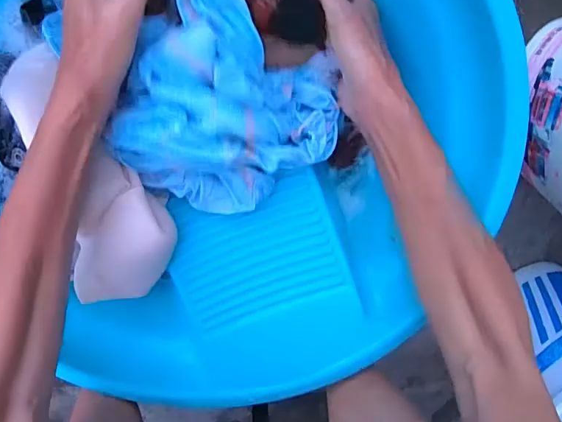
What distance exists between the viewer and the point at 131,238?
0.322 meters

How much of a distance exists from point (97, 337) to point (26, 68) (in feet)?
0.828

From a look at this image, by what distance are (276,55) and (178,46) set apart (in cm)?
7.3

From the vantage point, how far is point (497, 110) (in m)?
0.305

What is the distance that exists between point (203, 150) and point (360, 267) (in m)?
0.203

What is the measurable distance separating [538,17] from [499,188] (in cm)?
26.1

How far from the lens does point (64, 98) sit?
246 millimetres

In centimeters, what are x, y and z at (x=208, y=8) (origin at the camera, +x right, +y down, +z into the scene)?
(-4.3, -12.8, 26.4)

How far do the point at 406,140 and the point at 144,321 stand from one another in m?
0.275

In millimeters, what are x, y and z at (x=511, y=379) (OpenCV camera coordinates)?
(155, 111, 255)

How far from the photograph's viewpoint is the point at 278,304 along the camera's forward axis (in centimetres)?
39.5

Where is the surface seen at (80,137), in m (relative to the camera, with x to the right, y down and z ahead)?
(-0.123, -0.045, 0.257)

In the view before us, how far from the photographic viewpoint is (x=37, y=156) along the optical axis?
244 mm

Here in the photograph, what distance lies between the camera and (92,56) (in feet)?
0.795

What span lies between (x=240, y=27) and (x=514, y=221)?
0.474m

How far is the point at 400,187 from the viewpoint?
322 mm

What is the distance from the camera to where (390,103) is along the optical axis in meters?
0.303

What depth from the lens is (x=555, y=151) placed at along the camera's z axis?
398mm
